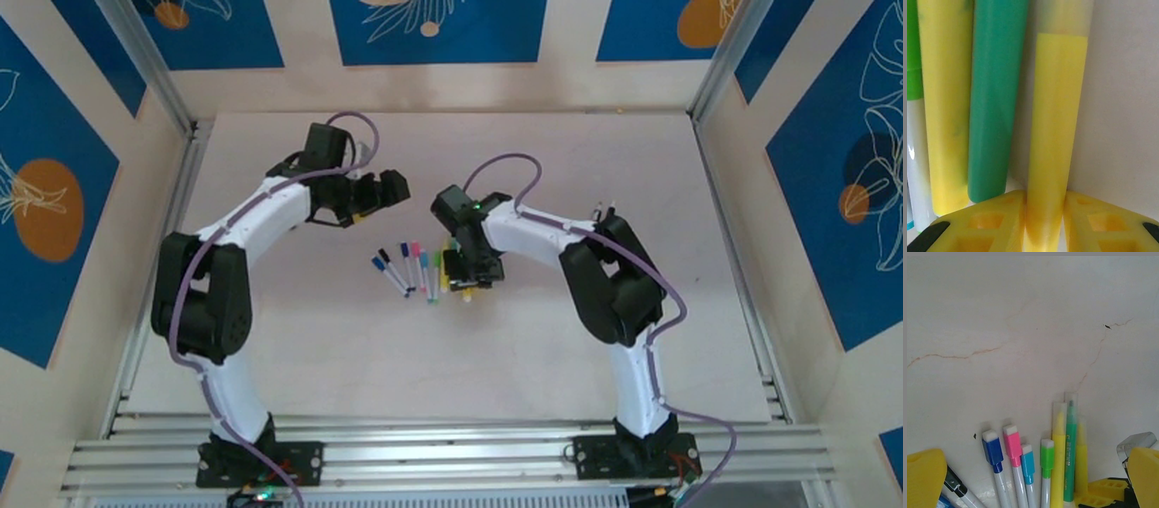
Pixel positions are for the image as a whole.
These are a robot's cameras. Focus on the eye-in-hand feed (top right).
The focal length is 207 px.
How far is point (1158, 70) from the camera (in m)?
0.066
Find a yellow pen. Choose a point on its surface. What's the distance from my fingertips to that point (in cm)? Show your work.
Where the fingertips would meet: pixel (1045, 200), depth ≈ 9.4 cm
Yellow pen: pixel (1057, 104), depth ≈ 6.4 cm
Forward = object depth − fingertip depth = 6.4 − 9.4 = -3.0 cm
Right of the fingertips ≈ 0.3 cm
Down from the fingertips ≈ -4.0 cm
Straight-line distance = √(forward² + right² + down²) = √((-3.0)² + 0.3² + (-4.0)²) = 5.0 cm
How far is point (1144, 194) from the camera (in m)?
0.085
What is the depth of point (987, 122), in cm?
6.7
